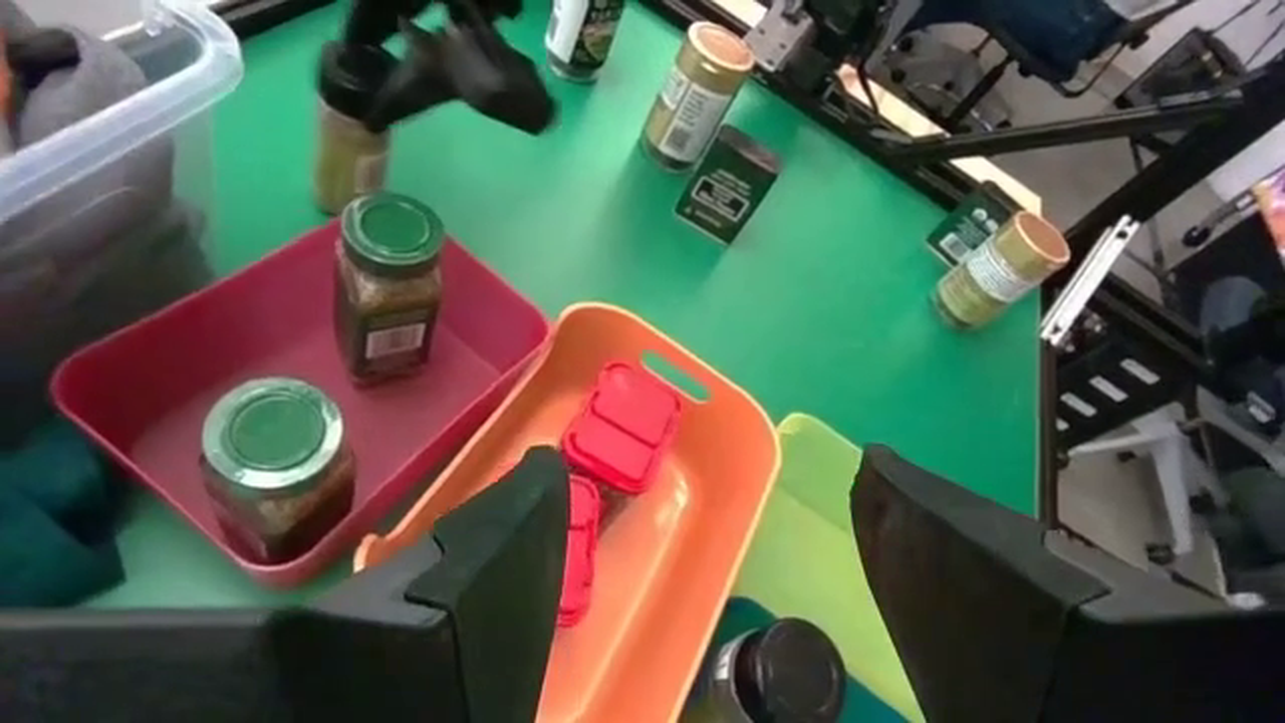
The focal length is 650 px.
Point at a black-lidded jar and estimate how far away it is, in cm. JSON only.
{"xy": [354, 71], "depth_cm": 35.2}
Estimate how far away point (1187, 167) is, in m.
0.643
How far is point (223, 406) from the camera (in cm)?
23.0
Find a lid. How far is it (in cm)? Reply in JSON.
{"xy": [274, 422], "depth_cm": 23.4}
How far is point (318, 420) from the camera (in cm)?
24.0
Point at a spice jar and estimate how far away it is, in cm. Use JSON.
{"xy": [278, 462], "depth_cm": 22.7}
